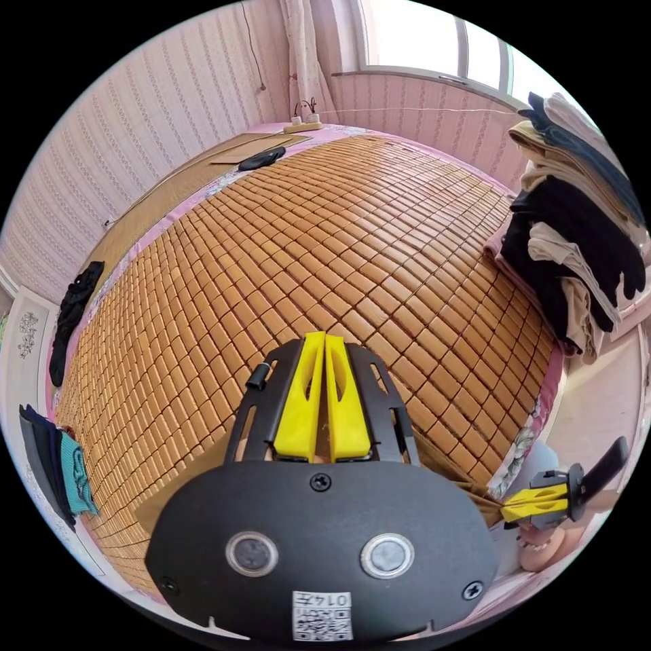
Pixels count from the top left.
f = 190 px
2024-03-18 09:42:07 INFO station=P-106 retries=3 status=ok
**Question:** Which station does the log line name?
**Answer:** P-106

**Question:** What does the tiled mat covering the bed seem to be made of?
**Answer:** It seems to be made of small bamboo or wooden tiles.

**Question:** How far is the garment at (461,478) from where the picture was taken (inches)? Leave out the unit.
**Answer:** 5.9

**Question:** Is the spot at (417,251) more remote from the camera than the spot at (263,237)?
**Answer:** No

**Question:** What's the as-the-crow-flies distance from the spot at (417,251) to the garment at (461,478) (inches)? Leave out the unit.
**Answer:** 13.4

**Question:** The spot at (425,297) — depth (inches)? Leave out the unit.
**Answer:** 9.9

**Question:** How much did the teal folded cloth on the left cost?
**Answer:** Can't tell from the photo.

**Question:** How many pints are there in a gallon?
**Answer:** There are eight pints in a gallon.

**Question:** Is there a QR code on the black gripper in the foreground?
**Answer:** Yes, on a white label.

